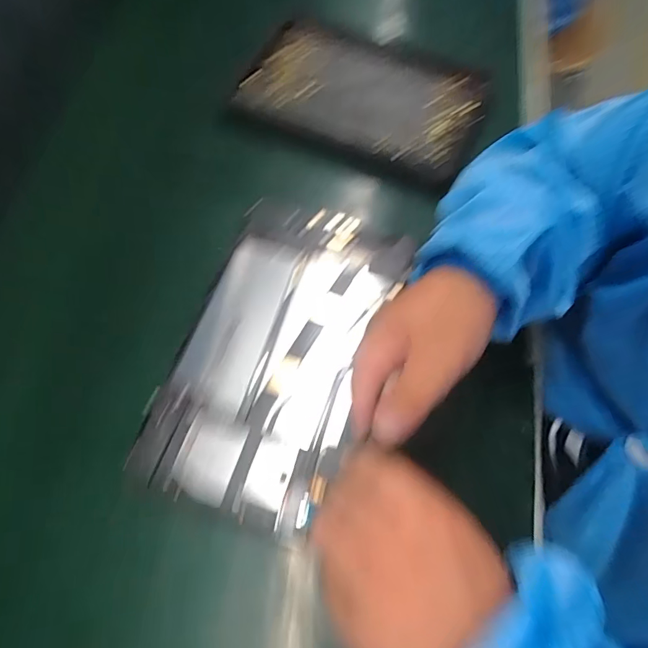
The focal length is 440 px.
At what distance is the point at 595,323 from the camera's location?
10.94 inches

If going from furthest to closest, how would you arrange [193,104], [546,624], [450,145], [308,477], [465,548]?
[193,104]
[450,145]
[308,477]
[465,548]
[546,624]

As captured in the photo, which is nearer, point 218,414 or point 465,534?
point 465,534

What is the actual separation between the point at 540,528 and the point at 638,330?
0.509 ft

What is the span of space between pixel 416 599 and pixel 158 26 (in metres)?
1.14

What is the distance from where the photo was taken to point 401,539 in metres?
0.18

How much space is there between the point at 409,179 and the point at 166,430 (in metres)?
0.31

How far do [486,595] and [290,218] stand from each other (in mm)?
302

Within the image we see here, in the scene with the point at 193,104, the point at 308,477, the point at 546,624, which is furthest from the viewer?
the point at 193,104

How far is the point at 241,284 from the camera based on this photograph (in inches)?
14.31

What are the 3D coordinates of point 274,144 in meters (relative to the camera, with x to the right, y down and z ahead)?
(-0.050, -0.182, 0.445)

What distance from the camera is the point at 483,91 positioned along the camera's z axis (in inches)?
17.98

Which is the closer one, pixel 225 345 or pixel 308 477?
pixel 308 477

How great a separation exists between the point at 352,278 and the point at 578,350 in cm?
17.1

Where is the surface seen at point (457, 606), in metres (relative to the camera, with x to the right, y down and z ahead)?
(0.052, 0.110, 0.171)

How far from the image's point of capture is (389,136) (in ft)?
1.42

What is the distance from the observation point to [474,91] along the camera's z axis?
45.7 centimetres

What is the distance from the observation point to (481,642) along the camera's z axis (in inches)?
6.43

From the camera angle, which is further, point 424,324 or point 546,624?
point 424,324

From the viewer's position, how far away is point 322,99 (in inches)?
17.47

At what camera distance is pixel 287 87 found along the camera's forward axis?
0.45 m

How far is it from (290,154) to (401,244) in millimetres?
164

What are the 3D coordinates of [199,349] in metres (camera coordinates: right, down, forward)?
(-0.097, 0.020, 0.341)
